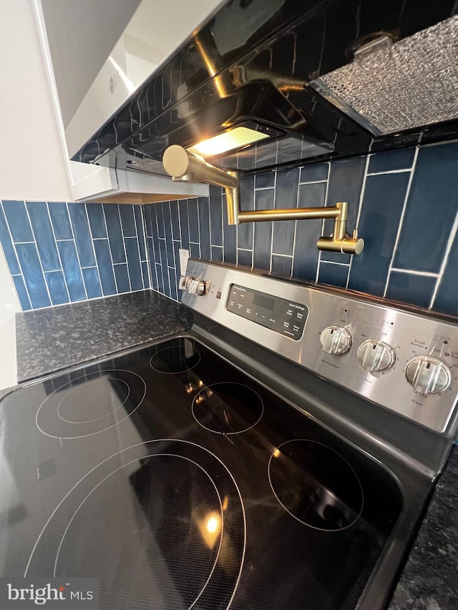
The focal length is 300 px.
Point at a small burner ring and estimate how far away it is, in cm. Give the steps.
Position in the image: (86, 426)
Opposite edges: (36, 426), (145, 383)
Size in pixels = √((145 - 36)² + (426 - 383)²) = 117 px
Real size ≈ 22.3 cm
Depth = focal length · real size / size in pixels = 300 · 22.3 / 117 = 57.2 cm
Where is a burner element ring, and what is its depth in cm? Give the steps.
Position in the image: (315, 485)
Opposite edges: (275, 449), (356, 520)
Size in pixels = √((356 - 275)² + (520 - 449)²) = 108 px
Real size ≈ 15.4 cm
Depth = focal length · real size / size in pixels = 300 · 15.4 / 108 = 42.8 cm
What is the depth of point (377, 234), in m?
0.48
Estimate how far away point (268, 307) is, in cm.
59.5
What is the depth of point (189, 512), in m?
0.40
